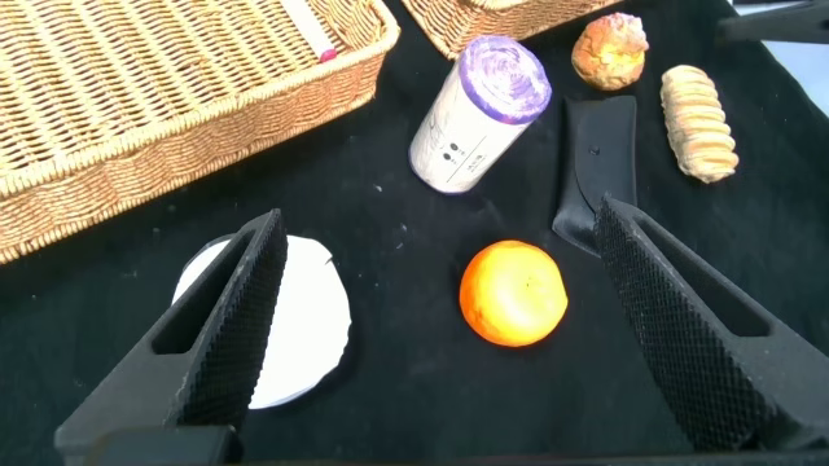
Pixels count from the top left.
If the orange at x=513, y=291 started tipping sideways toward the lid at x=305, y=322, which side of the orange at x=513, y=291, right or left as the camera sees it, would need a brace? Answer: Left
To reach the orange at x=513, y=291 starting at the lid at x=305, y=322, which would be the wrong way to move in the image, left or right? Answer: Left
